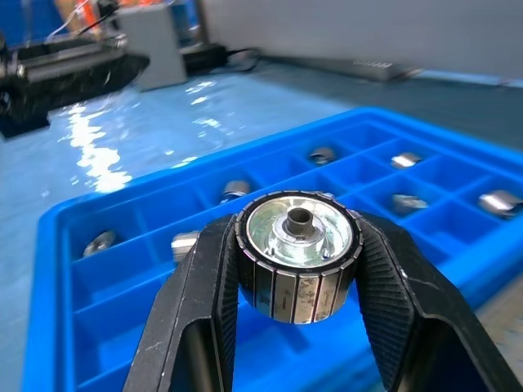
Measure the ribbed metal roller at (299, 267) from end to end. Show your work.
True span ≈ 3.9 cm
Endpoints: (299, 191), (299, 323)
Apparent span = 323 - 191 = 132 px
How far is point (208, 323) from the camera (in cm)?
6.0
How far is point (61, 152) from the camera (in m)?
0.53
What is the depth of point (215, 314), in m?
0.06
